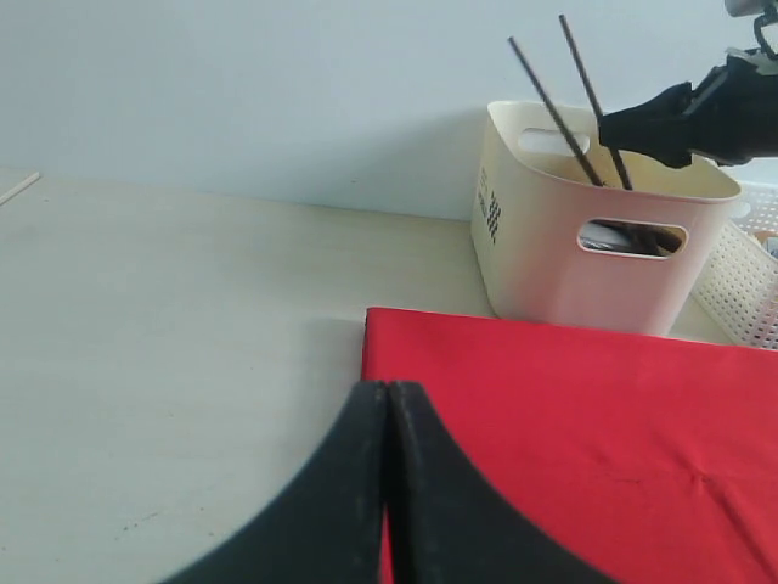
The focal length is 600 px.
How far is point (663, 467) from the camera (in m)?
0.384
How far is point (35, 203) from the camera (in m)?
0.620
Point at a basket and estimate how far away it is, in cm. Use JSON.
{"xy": [536, 201], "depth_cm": 45.8}
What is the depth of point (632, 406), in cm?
42.6
